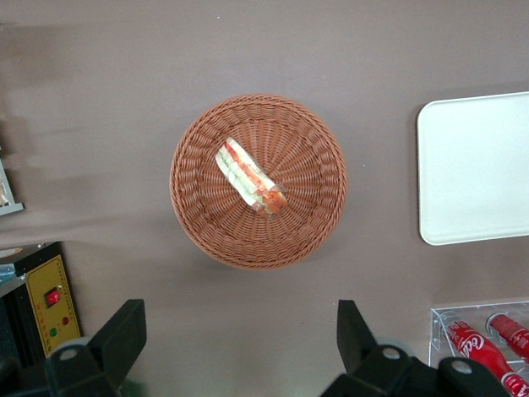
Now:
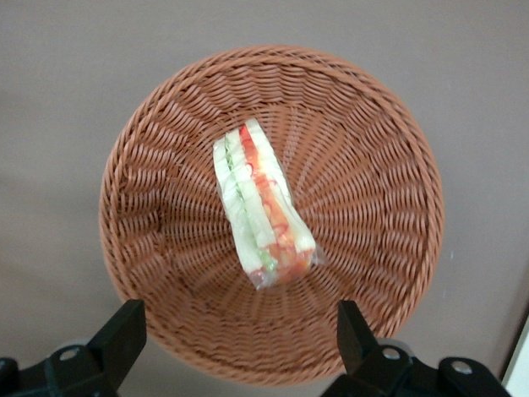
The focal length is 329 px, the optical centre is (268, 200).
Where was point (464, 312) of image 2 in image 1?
[383, 192]
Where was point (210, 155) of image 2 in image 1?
[215, 163]
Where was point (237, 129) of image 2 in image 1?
[223, 145]
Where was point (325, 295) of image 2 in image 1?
[302, 211]
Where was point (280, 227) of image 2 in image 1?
[258, 182]
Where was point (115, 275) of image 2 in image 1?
[194, 239]
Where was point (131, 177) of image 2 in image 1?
[183, 189]
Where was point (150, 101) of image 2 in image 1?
[178, 150]
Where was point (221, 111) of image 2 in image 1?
[212, 139]
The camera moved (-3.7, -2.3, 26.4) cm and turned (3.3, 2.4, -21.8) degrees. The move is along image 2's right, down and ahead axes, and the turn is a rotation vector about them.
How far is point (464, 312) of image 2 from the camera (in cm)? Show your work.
Same point in image 1: (383, 192)
Lens distortion: small
With the camera's turn undone = (383, 192) rotated by (-3.3, -2.4, 21.8) degrees = (360, 251)
Parallax in x = 360 - 464 = -104 px
Pixels from centre = 360 - 268 = 92 px
Depth = (focal length · move right - pixels from centre · move ahead) / parallax = (329 · (-3.7) - 92 · 26.4) / (-104) = (-1217.3 - 2428.8) / (-104) = -3646.1 / (-104) = 35.1 cm
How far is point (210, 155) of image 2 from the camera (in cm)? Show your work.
Same point in image 1: (215, 163)
Lens distortion: small
With the camera's turn undone = (215, 163) rotated by (-3.3, -2.4, 21.8) degrees = (216, 162)
Parallax in y = 162 - 155 = 7 px, too small to triangulate
Depth by eye ≈ 30.8 cm
